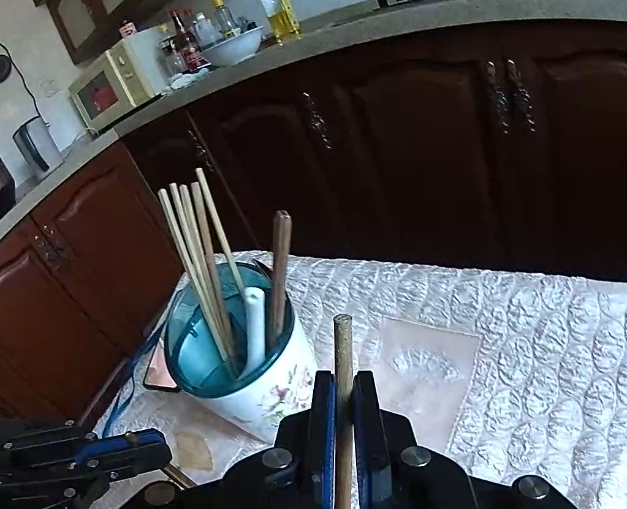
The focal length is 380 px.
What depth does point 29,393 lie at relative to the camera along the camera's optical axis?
0.901 meters

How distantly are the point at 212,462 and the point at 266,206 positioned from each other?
2.742 ft

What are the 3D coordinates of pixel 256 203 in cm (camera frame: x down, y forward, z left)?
(-15.2, 109.8, 16.7)

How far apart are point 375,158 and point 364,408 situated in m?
0.783

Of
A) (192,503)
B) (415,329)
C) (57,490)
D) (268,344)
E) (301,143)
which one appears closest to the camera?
(192,503)

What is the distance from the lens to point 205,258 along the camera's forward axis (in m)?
0.331

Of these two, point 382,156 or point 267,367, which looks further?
point 382,156

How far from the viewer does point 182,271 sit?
1.448 metres

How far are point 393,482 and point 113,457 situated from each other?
0.579 feet

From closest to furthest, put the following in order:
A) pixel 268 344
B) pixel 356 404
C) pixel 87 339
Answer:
1. pixel 356 404
2. pixel 268 344
3. pixel 87 339

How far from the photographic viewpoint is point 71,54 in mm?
1367

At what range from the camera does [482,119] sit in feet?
2.097

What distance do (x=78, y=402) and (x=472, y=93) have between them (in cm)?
143.3

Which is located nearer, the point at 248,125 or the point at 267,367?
the point at 267,367

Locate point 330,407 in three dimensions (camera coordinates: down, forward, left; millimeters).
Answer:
(40, 94, -4)

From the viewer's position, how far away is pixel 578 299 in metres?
0.264

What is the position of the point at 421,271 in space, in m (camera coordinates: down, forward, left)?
(0.016, 0.364, -0.107)

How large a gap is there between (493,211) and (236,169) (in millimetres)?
687

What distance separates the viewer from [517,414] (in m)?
0.256

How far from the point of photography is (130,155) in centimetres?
120.7

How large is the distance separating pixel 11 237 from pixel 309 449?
3.965 feet

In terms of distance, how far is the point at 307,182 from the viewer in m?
0.958

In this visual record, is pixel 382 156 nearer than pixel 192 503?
No
